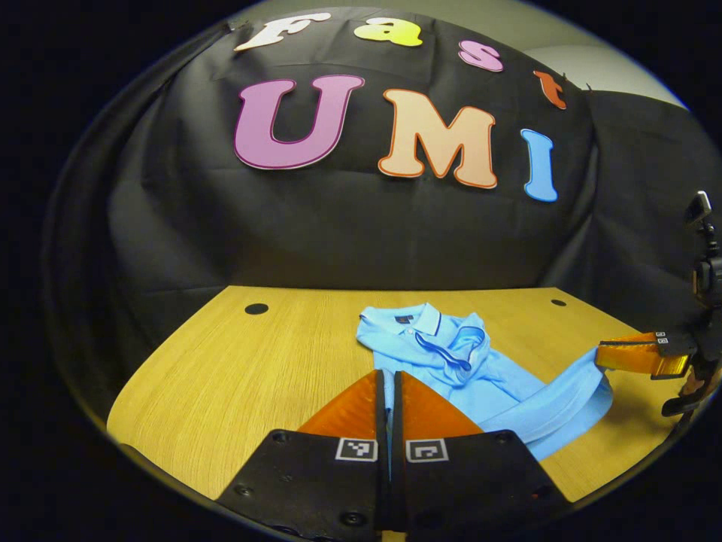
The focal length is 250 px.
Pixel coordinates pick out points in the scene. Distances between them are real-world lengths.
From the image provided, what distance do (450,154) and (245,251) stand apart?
1.855 feet

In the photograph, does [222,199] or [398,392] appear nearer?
[398,392]

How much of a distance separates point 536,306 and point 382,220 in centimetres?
46.7

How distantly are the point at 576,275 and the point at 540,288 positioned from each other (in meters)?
0.204

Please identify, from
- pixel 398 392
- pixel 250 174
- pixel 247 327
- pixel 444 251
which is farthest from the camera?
pixel 444 251

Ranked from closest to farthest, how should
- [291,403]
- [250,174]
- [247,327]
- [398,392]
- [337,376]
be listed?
1. [398,392]
2. [291,403]
3. [337,376]
4. [247,327]
5. [250,174]

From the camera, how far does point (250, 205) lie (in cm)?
49.8

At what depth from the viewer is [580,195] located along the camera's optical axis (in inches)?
21.85

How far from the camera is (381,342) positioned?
0.354 meters

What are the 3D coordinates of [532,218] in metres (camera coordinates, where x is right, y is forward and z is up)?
(0.499, 0.566, 0.184)

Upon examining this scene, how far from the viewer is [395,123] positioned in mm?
473

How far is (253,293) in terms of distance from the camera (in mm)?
546

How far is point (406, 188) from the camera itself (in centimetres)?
52.5

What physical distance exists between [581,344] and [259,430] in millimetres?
564

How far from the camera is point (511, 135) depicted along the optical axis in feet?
1.608

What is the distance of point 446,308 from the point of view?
0.503 metres

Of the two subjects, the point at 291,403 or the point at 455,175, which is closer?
the point at 291,403

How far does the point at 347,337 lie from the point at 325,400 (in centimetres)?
15.0

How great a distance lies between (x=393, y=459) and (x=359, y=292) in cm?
52.3

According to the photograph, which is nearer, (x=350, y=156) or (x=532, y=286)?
(x=350, y=156)

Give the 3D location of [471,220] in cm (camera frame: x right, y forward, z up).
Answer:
(27.8, 55.7, 15.1)

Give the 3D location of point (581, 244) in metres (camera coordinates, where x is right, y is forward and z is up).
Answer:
(0.788, 0.592, 0.122)

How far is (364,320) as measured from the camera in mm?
429
